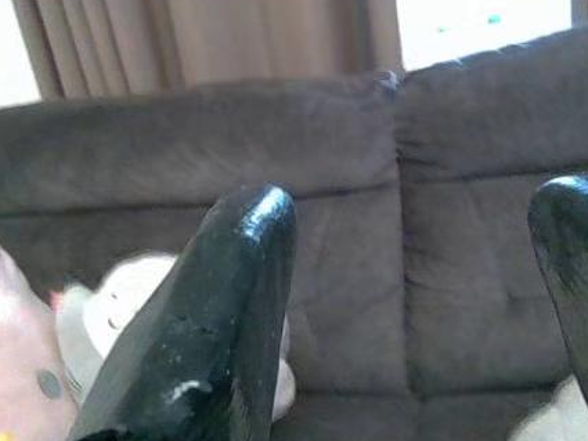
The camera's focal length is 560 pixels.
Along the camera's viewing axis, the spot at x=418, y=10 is 1043 millimeters out.
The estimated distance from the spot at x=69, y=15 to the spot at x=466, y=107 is 875 millimeters.
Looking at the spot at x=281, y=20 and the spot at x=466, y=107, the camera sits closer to the spot at x=466, y=107.
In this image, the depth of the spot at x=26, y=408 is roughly 708 millimeters.
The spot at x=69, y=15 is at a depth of 1229 millimeters.
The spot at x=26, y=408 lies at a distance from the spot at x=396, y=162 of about 614 millimeters.
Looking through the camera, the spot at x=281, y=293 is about 85 millimeters away.
